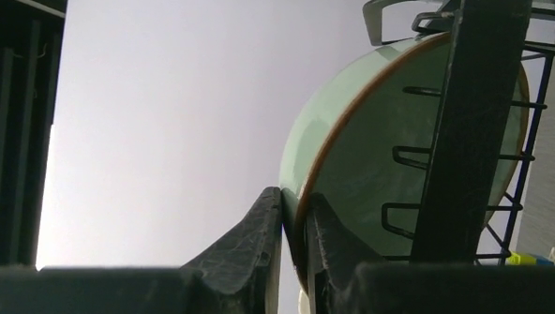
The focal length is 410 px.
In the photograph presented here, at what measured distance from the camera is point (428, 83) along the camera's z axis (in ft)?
0.497

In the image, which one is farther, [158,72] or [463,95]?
[158,72]

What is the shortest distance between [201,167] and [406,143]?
2.253 feet

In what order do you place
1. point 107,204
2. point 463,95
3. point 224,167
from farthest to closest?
point 107,204, point 224,167, point 463,95

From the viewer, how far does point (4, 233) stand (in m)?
2.381

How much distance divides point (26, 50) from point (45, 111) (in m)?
0.354

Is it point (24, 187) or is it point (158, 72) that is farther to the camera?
point (24, 187)

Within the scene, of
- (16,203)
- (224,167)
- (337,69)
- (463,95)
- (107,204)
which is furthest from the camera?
(16,203)

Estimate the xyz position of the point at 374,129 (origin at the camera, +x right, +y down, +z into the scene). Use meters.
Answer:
(0.039, -0.011, 0.159)

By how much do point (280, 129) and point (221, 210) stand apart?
20.2 cm

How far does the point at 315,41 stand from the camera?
0.754m

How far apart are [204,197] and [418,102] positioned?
2.312ft

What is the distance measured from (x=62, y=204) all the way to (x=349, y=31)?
696 mm

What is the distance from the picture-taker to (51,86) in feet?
8.061

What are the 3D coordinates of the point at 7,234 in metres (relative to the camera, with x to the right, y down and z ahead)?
(-1.527, 0.440, 2.384)

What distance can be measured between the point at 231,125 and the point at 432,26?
69.3 centimetres

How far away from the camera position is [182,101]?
0.818 metres

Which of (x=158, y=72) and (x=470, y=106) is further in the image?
(x=158, y=72)

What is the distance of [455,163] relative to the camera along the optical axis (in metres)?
0.105

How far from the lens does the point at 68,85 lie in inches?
34.07

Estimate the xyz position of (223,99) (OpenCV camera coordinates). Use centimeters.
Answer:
(-10.4, -11.2, 80.0)

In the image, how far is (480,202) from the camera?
10.5 centimetres

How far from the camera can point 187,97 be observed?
0.815 m
